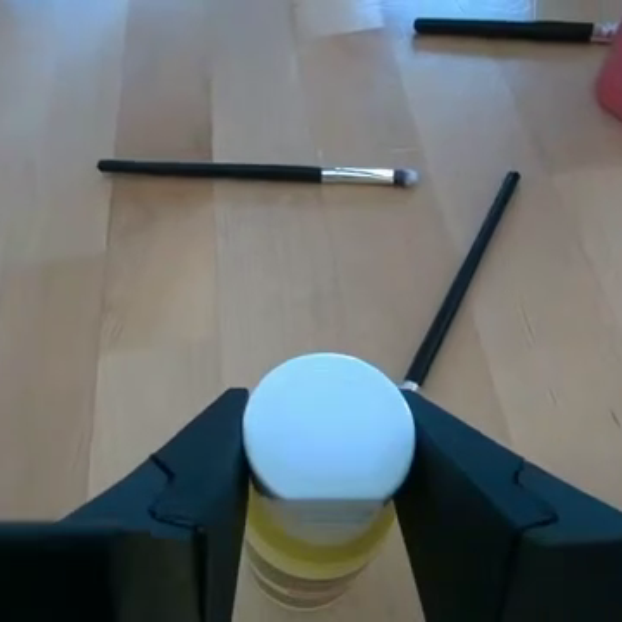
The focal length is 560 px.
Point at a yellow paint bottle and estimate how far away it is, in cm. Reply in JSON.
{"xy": [330, 434], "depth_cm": 8.4}
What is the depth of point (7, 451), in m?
0.199
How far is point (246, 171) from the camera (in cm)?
24.7
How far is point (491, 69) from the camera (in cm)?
26.4
